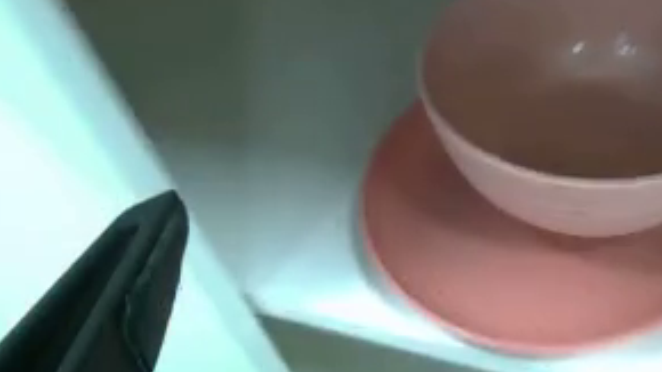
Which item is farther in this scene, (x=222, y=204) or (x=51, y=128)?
(x=222, y=204)

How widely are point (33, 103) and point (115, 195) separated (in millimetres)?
42

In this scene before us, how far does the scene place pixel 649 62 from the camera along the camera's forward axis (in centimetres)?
31.1

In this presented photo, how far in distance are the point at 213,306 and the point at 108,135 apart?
0.10 m

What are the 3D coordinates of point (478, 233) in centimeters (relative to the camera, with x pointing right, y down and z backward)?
(6.2, 2.1, -30.6)

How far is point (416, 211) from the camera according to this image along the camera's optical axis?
0.32m

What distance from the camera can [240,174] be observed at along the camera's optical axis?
15.03 inches

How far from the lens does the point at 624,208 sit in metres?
0.24

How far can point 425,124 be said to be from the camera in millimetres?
343

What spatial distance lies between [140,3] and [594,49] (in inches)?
11.59

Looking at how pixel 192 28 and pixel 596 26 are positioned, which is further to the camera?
pixel 192 28

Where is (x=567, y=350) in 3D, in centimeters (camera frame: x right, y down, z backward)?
(8.9, 6.2, -27.0)

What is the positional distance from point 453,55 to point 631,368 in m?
0.14

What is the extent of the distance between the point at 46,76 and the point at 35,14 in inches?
0.66

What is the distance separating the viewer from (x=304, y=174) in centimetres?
36.9

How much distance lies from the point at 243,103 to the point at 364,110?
0.07 m

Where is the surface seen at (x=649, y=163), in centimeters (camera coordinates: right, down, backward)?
(13.4, -1.0, -30.0)

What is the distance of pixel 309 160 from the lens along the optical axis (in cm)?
37.3

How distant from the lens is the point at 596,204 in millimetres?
244

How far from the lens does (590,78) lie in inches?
12.87
